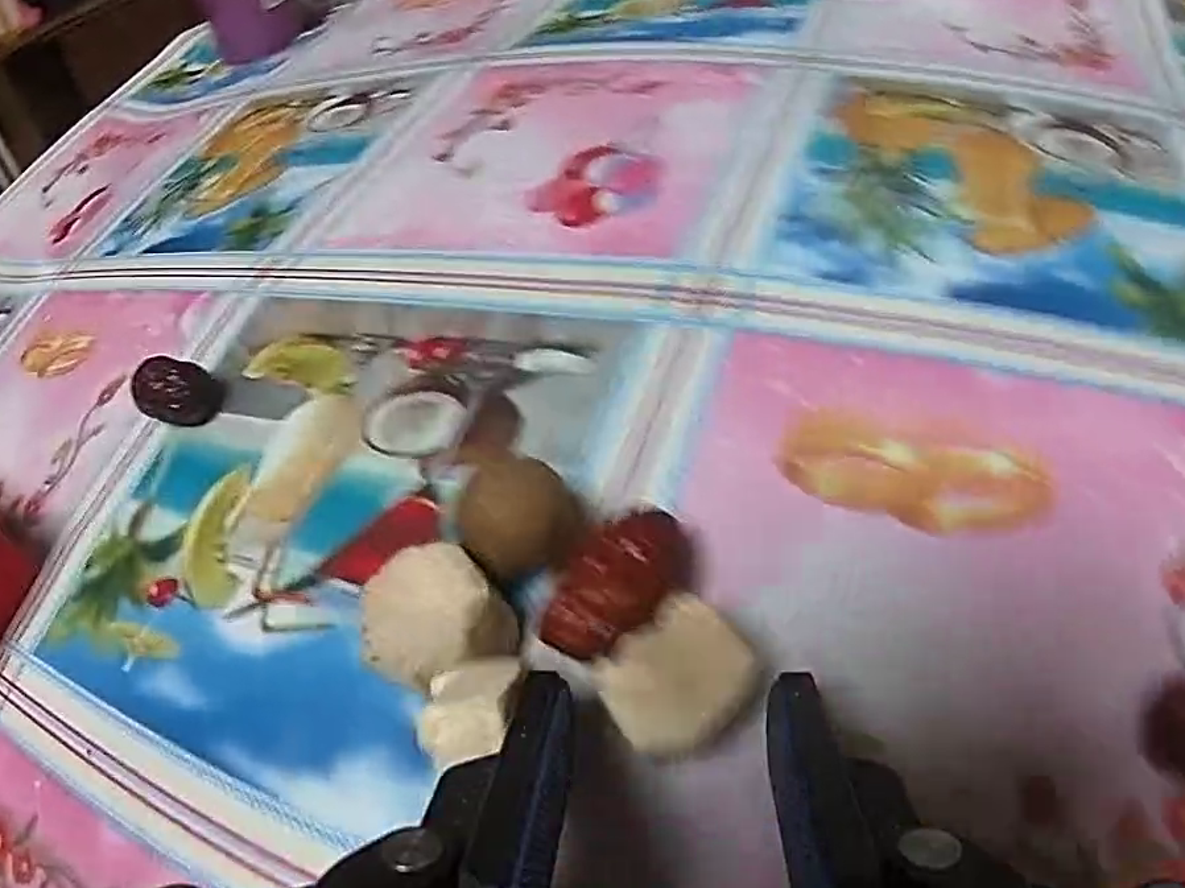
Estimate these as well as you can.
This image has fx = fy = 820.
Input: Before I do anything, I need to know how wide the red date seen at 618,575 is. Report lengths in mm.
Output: 18
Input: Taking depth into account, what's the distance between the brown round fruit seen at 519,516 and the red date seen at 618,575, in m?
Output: 0.021
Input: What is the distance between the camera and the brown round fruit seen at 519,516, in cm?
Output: 13.9
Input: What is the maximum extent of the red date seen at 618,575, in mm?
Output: 31
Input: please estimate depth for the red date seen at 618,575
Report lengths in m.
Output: 0.133
